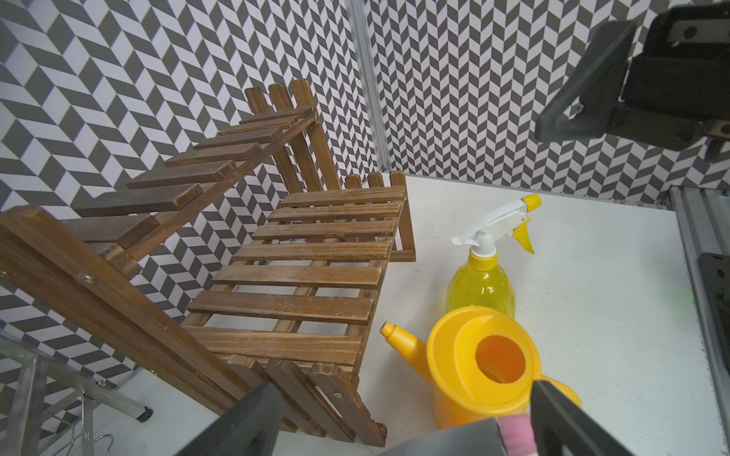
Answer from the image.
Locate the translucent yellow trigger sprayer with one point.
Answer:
(480, 284)
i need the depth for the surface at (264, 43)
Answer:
roughly 0.486 meters
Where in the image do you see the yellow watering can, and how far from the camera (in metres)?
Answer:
(473, 355), 0.224 meters
